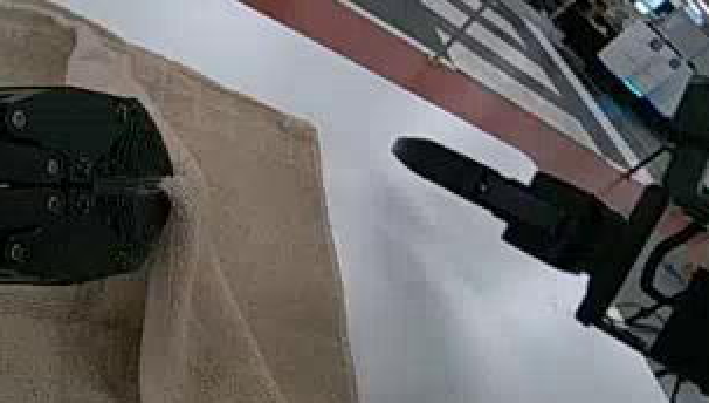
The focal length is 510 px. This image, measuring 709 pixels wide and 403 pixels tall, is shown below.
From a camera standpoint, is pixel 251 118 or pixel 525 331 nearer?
pixel 251 118

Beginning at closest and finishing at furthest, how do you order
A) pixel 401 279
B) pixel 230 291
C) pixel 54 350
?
pixel 54 350, pixel 230 291, pixel 401 279

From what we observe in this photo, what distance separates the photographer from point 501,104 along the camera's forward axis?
4.046 metres

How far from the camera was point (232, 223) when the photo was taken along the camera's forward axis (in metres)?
0.352

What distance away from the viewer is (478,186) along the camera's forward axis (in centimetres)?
44.7

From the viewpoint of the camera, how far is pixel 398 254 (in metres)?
0.464

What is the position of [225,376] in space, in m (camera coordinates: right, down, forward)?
(-0.070, 0.094, 0.275)

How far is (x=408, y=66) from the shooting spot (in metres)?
3.256

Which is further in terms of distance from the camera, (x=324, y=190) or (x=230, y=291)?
(x=324, y=190)

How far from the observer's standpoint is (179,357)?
25.9 cm

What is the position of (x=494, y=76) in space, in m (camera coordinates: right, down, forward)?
(1.226, -1.099, 4.429)

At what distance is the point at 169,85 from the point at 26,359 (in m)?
0.238

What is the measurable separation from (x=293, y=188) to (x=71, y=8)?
0.224 meters

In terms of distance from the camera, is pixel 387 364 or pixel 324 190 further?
pixel 324 190

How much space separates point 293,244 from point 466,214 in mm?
276

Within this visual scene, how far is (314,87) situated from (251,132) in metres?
0.144

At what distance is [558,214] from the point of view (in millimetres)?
426

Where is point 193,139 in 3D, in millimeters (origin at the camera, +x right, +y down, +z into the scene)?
(-122, -47, 377)

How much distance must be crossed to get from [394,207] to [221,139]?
0.189 metres

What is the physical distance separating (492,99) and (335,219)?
380.3 centimetres

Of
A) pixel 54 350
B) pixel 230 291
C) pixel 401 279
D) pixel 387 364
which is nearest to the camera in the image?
pixel 54 350

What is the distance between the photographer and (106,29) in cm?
39.0

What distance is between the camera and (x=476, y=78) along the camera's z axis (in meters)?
4.034
